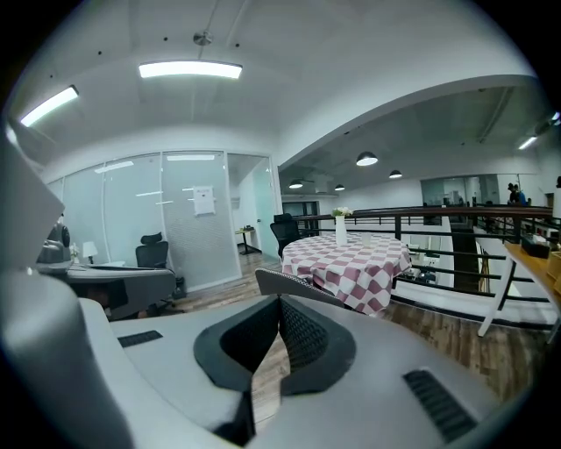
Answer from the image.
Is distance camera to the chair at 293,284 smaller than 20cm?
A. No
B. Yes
A. No

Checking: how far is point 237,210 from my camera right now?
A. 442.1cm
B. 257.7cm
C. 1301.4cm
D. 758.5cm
A. 442.1cm

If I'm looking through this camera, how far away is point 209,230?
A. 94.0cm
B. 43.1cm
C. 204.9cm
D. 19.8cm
C. 204.9cm

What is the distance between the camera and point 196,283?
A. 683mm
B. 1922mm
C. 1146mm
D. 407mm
B. 1922mm

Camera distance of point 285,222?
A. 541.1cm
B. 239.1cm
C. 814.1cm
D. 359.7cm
B. 239.1cm

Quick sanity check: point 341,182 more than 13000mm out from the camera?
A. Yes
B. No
B. No

